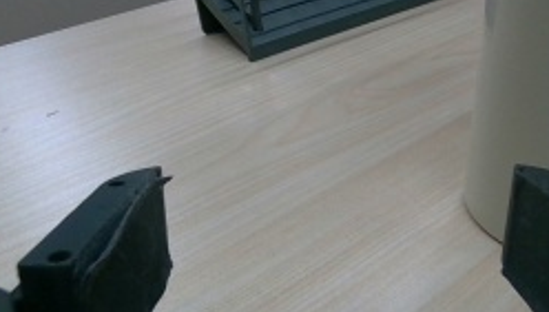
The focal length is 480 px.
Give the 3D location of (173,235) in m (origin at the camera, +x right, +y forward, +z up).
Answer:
(-0.048, 0.234, -0.039)

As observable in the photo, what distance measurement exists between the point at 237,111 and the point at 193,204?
0.10 meters

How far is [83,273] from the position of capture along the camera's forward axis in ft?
0.22

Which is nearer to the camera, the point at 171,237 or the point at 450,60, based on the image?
the point at 171,237

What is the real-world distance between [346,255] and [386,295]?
0.089ft

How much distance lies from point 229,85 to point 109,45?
6.55 inches

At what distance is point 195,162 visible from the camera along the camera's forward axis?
0.933 feet

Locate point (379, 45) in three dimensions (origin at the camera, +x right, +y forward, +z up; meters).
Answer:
(0.089, 0.401, 0.093)

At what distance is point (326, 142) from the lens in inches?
11.35

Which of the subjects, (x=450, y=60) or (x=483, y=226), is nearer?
(x=483, y=226)

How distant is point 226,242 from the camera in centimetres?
22.6

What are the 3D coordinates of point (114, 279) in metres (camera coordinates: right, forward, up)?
(-0.025, 0.076, -0.019)

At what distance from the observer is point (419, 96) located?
323 millimetres

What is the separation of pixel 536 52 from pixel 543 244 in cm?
10.3

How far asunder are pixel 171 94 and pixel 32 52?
0.664ft

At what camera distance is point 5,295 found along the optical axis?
0.07 metres

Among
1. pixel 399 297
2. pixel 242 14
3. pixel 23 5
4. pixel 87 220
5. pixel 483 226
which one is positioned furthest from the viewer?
pixel 23 5

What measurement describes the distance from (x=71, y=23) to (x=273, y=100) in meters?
1.48

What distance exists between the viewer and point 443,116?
29.8 cm

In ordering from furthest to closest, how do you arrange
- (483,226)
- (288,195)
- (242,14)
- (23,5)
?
(23,5)
(242,14)
(288,195)
(483,226)

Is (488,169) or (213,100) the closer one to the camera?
(488,169)

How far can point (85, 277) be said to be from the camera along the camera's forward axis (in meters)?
0.07

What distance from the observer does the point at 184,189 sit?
0.26 m
